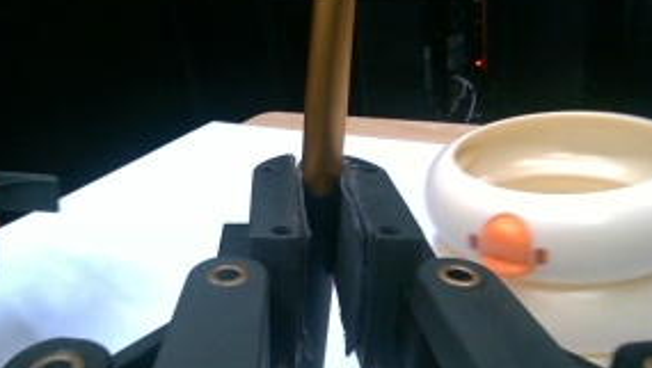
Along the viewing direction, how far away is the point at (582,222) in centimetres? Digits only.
16.6
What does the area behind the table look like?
It is very dark, with a small red light showing.
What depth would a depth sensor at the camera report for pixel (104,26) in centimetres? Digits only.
119.7
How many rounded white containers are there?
There is one rounded white container.
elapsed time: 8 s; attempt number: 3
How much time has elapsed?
8 seconds have elapsed.
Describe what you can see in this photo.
A black gripper is holding a thin brown stick-like object upright between its jaws. To the right is a rounded white container with an open top and an orange bump on its side. Beneath them is a bright white surface, and the background is very dark.
